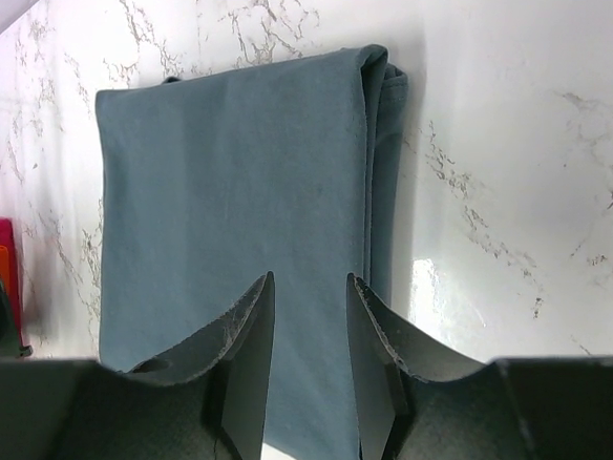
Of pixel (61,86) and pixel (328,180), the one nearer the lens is pixel (328,180).
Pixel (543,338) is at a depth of 0.173 metres.
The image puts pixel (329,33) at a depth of 0.229 metres.
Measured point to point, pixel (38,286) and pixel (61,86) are 0.229 metres apart.
